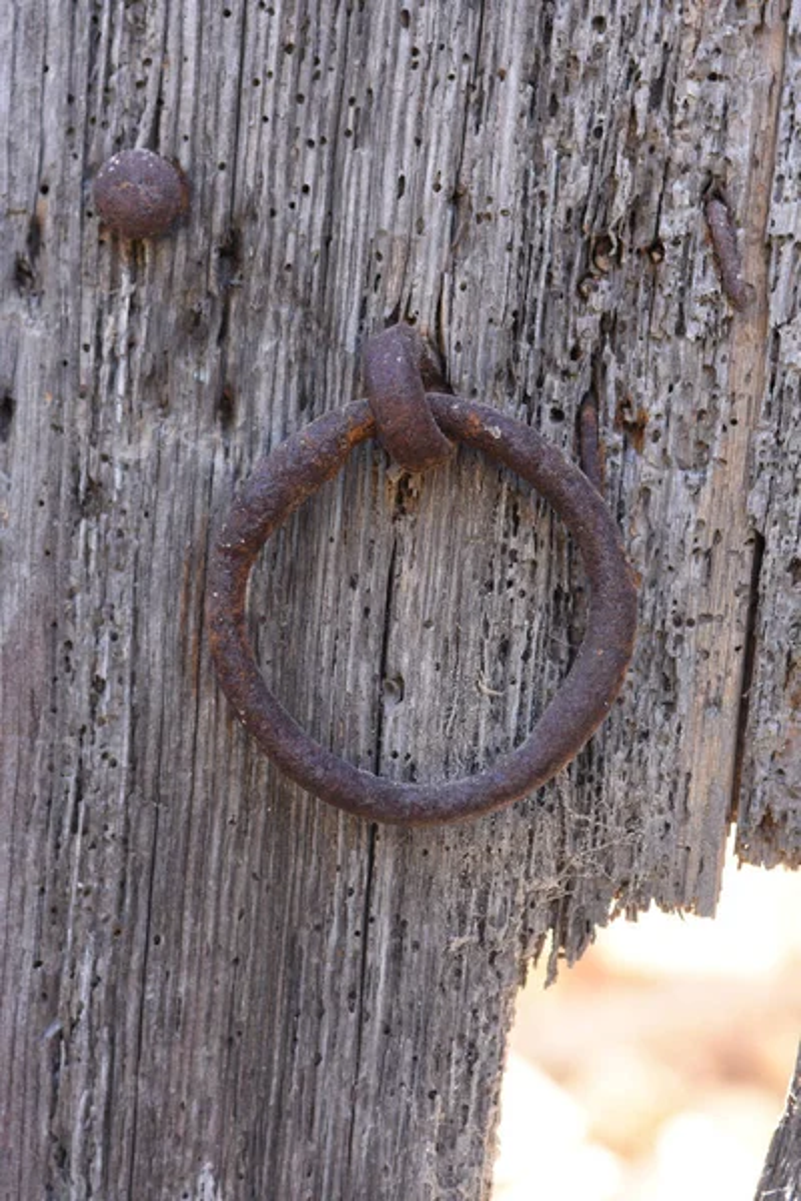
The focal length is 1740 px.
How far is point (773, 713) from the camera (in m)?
0.394
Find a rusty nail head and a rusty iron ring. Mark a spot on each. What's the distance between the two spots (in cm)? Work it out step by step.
Rusty nail head: pixel (141, 193), depth ≈ 36.5 cm
Rusty iron ring: pixel (563, 707), depth ≈ 37.6 cm
Offset across the image ≈ 14.1 cm
Depth offset = 37.6 - 36.5 = 1.1 cm
Straight-line distance = √(offset across the image² + depth offset²) = √(14.1² + 1.1²) = 14.1 cm
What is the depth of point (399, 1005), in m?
0.400
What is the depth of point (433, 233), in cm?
37.7
